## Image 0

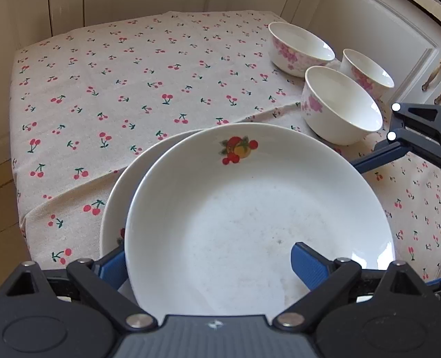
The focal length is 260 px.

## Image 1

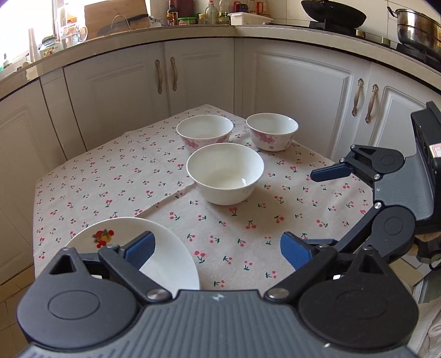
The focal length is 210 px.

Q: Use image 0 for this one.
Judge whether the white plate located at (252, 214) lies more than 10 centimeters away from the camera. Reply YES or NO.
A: YES.
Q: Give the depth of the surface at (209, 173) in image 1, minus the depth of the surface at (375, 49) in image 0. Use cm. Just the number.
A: -32.9
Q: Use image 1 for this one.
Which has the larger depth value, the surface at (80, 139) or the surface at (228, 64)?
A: surface at (228, 64)
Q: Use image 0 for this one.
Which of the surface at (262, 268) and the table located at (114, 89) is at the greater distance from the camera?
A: table located at (114, 89)
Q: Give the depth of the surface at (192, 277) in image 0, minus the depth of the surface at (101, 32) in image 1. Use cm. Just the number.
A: -55.7
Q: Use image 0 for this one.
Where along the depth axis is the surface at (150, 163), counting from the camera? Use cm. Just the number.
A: 17.9
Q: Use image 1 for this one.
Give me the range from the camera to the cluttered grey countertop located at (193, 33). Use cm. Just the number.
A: 64.7
